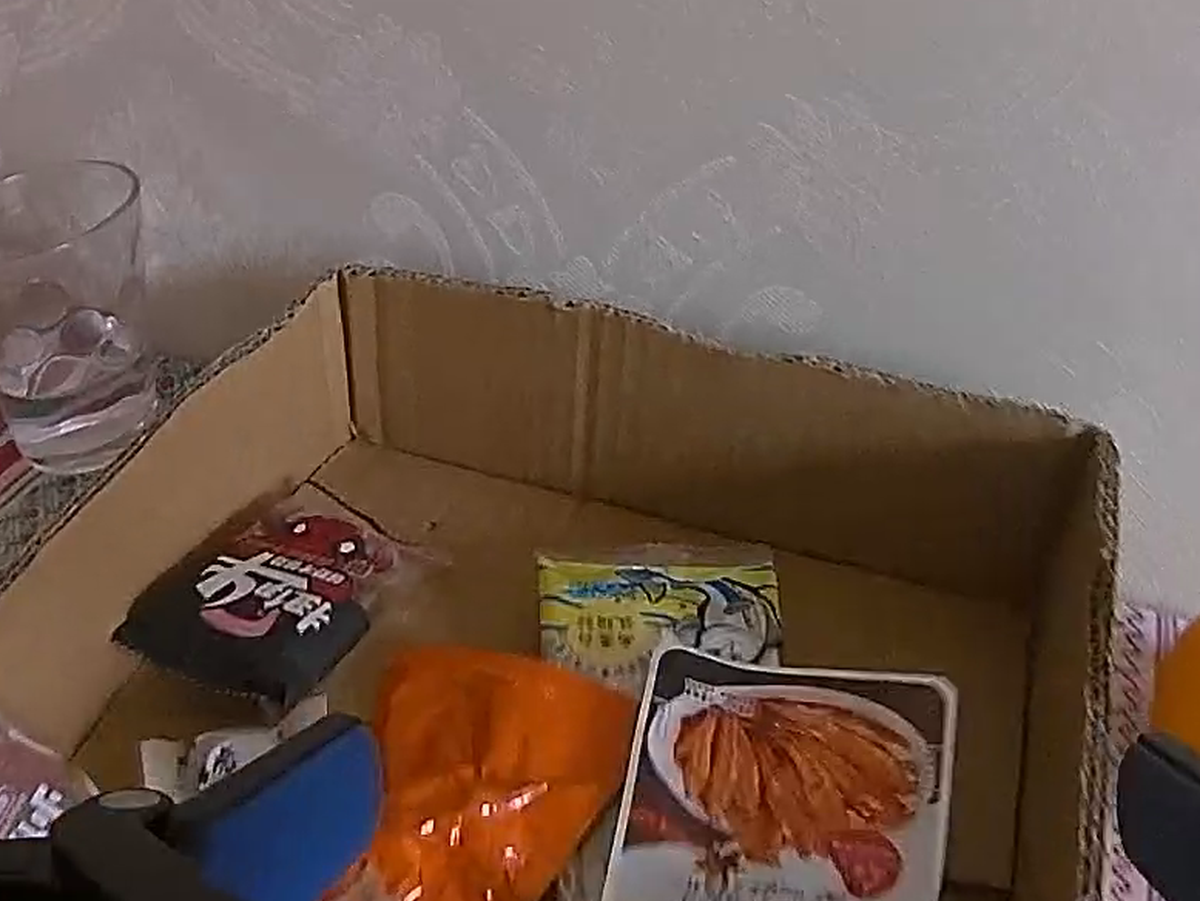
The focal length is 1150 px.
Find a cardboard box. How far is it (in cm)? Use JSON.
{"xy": [730, 398], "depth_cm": 34.3}
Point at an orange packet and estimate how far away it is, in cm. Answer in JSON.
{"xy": [468, 799], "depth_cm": 24.5}
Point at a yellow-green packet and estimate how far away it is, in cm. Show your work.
Location: (660, 607)
Edges: (540, 626), (778, 609)
Apparent size = sqrt((778 - 540)^2 + (626 - 609)^2) = 239 px
Physical size: about 6.5 cm
Depth = focal length * physical size / apparent size = 1150 * 6.5 / 239 = 31.3 cm
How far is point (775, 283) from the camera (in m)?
0.346
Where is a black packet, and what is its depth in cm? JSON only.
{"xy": [252, 622], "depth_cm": 27.7}
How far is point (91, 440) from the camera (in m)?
0.369
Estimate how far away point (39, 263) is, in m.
0.336
